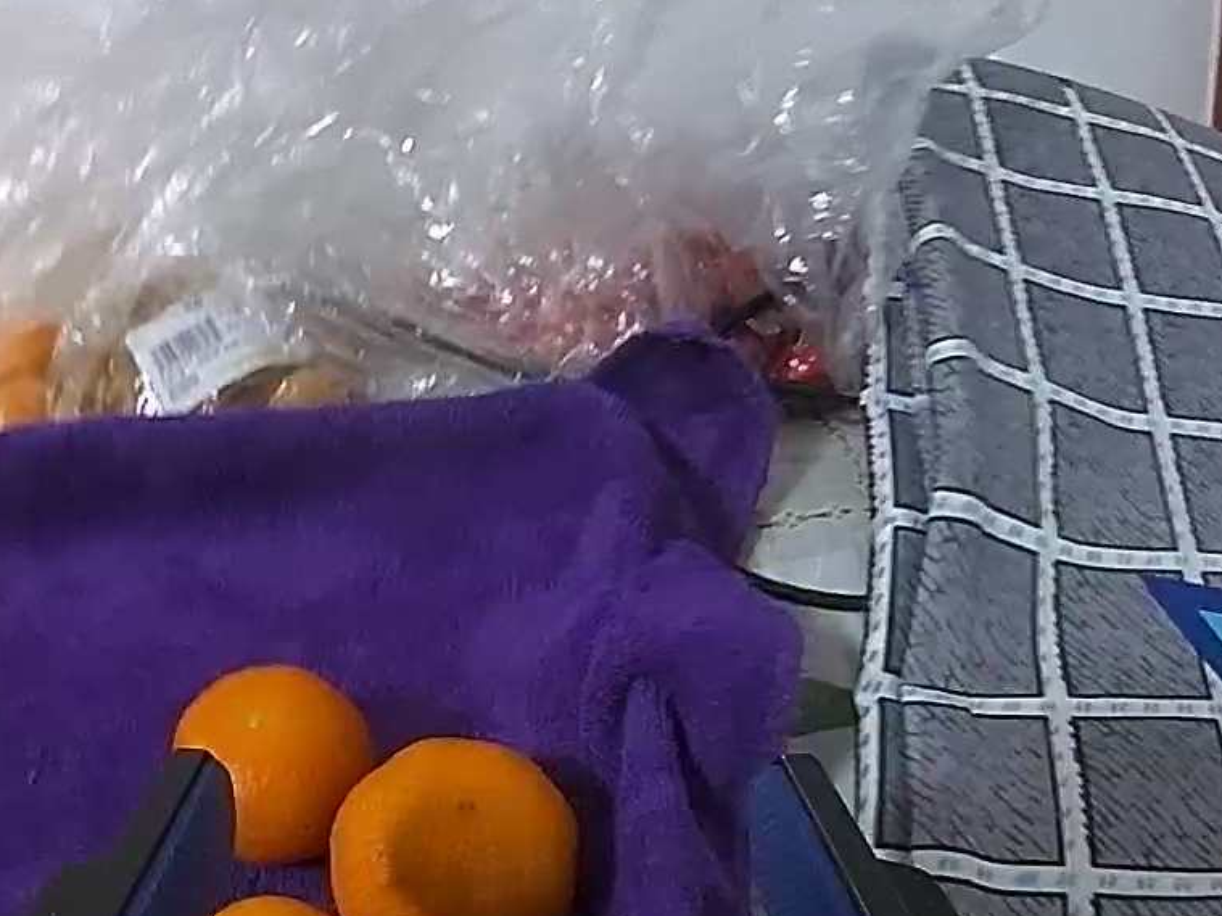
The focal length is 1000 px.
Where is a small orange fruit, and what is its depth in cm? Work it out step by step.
Location: (459, 845)
Edge pixels: (330, 862), (577, 862)
Apparent size = 577 - 330 = 247 px
Actual size ≈ 4.0 cm
Distance from the camera = focal length * actual size / apparent size = 1000 * 4.0 / 247 = 16.2 cm
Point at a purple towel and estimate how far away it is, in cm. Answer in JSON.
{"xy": [477, 622], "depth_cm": 22.9}
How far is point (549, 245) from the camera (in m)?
0.291
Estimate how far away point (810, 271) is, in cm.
24.8
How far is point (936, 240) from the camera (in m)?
0.236
